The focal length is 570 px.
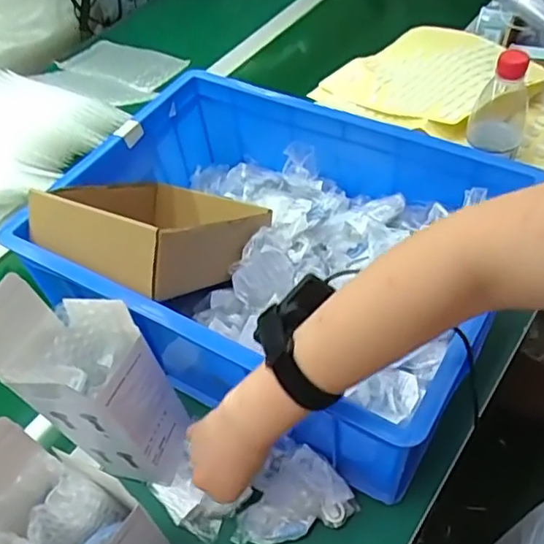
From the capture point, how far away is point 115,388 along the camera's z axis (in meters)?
0.479

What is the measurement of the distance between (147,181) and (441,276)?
506mm

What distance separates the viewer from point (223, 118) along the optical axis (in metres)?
0.784

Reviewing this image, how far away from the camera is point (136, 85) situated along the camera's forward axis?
102.7 centimetres

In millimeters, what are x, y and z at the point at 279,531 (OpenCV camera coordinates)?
(7, 243, 526)

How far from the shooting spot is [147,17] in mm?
1483

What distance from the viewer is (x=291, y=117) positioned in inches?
27.72

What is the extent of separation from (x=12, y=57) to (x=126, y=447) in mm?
1085

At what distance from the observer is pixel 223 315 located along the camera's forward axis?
2.016ft

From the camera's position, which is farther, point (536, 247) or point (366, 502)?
point (366, 502)

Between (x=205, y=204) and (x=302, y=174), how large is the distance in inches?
5.20

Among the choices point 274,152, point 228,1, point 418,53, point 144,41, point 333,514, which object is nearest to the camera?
point 333,514

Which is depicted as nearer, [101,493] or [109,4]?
[101,493]

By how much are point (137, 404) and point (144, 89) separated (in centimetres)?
67.9

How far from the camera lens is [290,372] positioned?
0.390 metres

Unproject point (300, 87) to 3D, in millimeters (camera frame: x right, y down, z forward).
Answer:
(86, -553, 1758)

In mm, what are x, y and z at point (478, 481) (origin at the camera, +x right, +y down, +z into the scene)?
(474, 481, 1287)

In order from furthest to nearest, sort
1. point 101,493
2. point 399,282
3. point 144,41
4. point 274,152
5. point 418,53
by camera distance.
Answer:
point 144,41, point 418,53, point 274,152, point 101,493, point 399,282

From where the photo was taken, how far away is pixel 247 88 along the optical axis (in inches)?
28.58

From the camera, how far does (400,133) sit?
0.645 metres

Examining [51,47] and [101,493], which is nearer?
[101,493]

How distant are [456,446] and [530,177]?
0.284 meters

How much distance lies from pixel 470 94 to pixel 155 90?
52.6 centimetres
